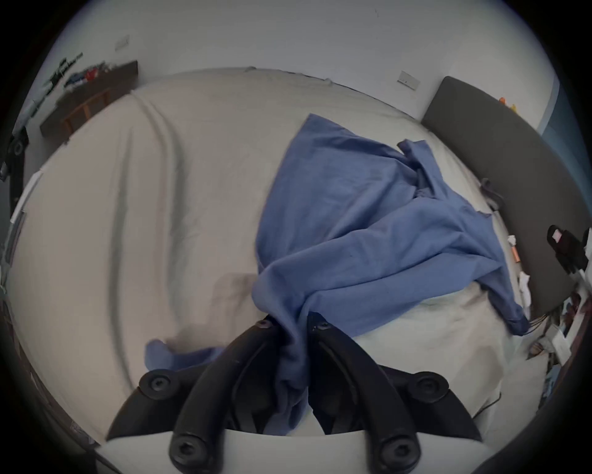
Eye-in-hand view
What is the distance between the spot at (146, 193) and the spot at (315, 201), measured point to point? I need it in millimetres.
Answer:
188 mm
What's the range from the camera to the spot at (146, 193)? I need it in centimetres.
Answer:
14.3 cm
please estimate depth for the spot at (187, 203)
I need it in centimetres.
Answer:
14.9 cm
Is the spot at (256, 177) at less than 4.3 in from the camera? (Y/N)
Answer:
N
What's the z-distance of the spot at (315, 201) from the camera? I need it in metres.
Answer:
0.174 m
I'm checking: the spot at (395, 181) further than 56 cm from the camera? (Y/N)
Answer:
N
